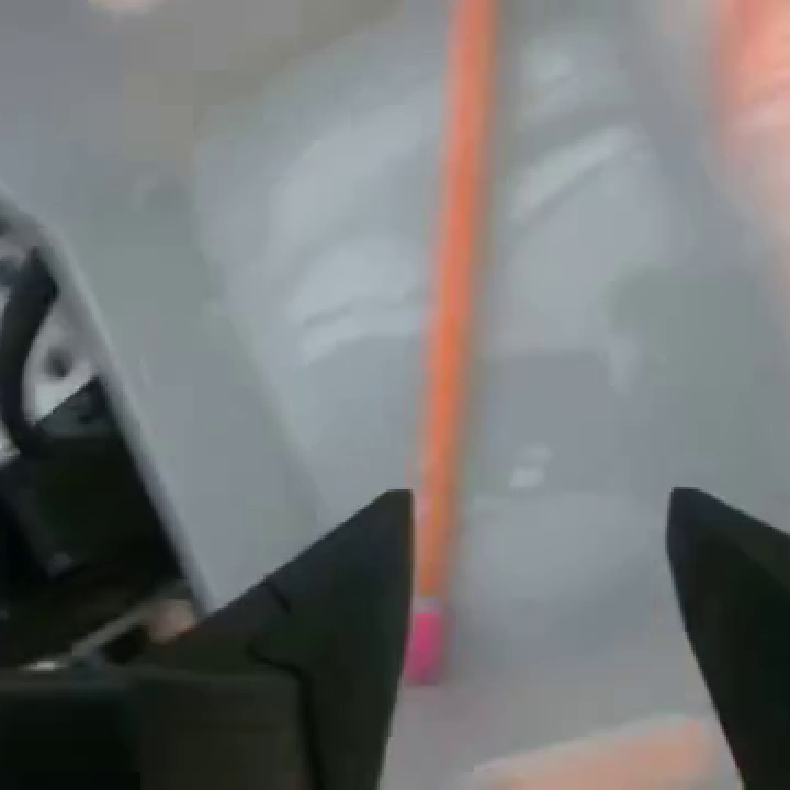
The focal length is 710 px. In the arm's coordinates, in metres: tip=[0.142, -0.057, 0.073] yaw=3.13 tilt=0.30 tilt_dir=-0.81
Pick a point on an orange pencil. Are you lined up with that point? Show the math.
Orange pencil: at (470, 77)
Where the gripper would land: (586, 429)
Offset right in the picture ≈ -0.031 m
Offset up in the picture ≈ 0.093 m
Picture right, in the arm's axes = (cos(yaw), sin(yaw)) = (cos(3.13), sin(3.13)) = (-1.000, 0.012)
Picture up, in the arm's axes = (-sin(yaw), cos(yaw)) = (-0.012, -1.000)
Move = offset right × picture right + offset up × picture up = -0.031 × (-1.000, 0.012) + 0.093 × (-0.012, -1.000) = (0.030, -0.093) m
Goal = tip + move = (0.142, -0.057) + (0.030, -0.093) = (0.172, -0.150) m
Length of the move = √(0.030² + (-0.093)²) = 0.098 m
Lined up (within 0.02 m)? 0.098 ≥ 0.02, so no
